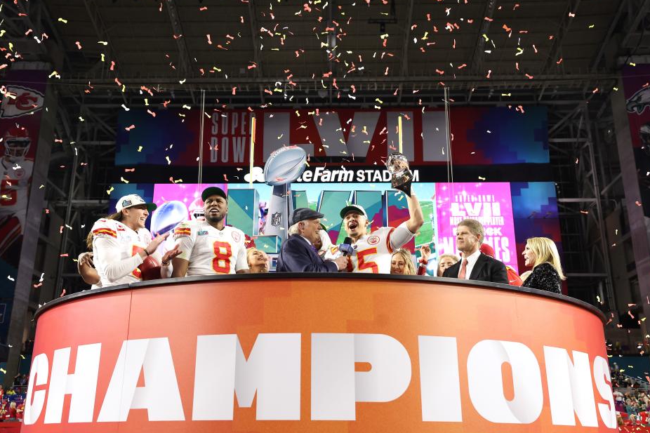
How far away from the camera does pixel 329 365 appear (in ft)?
9.19

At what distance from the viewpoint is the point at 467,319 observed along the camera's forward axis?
118 inches

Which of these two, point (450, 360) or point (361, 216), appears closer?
point (450, 360)

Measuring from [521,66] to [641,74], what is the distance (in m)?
2.68

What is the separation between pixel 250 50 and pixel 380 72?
3194mm

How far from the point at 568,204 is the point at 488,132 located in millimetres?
4834

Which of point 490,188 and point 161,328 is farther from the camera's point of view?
point 490,188

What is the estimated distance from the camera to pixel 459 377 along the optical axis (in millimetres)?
2865

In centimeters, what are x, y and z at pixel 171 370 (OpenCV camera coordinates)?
(-73, 73, 289)

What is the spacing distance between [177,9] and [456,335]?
12012 millimetres

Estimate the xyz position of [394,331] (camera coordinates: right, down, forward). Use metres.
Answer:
(0.33, 0.55, 2.88)

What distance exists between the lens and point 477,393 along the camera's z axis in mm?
2875

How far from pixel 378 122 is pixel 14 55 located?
8.30 metres

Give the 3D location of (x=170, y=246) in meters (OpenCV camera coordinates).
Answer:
(-1.05, 0.21, 4.14)

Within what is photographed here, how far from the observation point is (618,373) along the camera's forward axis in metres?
13.1

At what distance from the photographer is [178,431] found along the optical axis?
2763 mm

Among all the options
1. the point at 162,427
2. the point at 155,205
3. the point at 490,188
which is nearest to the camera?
the point at 162,427

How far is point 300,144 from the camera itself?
14292 mm

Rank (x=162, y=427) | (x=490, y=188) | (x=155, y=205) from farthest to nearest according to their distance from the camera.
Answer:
(x=490, y=188) → (x=155, y=205) → (x=162, y=427)

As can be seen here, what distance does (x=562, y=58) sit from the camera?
46.2 feet

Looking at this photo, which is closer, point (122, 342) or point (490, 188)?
point (122, 342)

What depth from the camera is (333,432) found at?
2707 millimetres

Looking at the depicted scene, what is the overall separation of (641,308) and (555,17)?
704 cm
